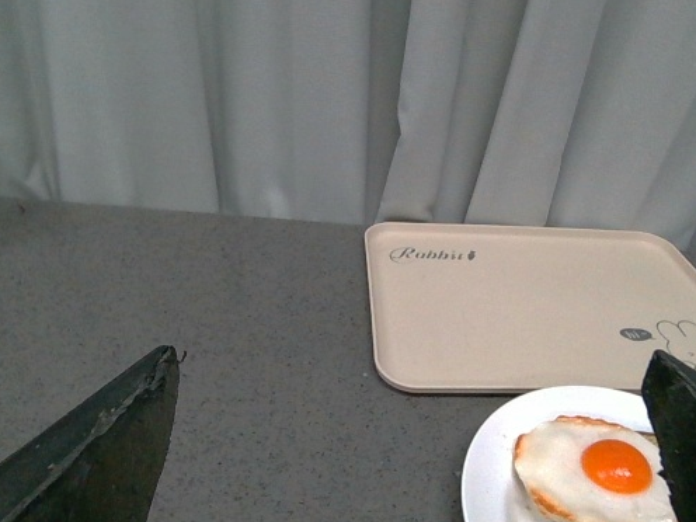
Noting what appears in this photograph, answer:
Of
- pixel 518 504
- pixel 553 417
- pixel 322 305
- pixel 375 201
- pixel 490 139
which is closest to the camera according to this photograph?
pixel 518 504

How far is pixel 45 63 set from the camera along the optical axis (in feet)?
2.022

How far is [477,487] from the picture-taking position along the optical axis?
1.186ft

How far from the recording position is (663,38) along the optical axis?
556mm

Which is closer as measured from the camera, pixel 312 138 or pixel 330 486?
pixel 330 486

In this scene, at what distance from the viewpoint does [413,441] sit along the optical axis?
0.425 m

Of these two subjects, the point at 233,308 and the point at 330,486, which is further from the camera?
the point at 233,308

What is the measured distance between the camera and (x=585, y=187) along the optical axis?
658 millimetres

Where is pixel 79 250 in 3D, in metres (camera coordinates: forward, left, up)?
(0.621, 0.298, 0.012)

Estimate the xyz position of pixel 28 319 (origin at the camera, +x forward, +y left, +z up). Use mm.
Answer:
(521, 297, -54)

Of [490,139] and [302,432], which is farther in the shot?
[490,139]

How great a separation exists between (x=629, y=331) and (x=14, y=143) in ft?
2.388

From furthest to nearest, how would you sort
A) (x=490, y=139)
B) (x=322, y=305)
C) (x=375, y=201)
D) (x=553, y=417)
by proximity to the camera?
(x=375, y=201) > (x=490, y=139) > (x=322, y=305) > (x=553, y=417)

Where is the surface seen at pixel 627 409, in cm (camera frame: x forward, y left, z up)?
(41.6, -21.1, -11.1)

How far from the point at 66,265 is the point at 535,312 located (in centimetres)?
49.3

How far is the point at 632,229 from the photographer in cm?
68.7

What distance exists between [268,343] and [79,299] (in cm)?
19.8

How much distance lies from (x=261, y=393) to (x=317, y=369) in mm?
54

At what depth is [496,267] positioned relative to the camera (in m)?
0.633

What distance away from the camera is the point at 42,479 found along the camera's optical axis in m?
0.066

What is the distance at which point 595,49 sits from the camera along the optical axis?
1.880 ft

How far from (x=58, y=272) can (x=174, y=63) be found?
25.4 cm

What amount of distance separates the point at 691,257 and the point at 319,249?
463mm
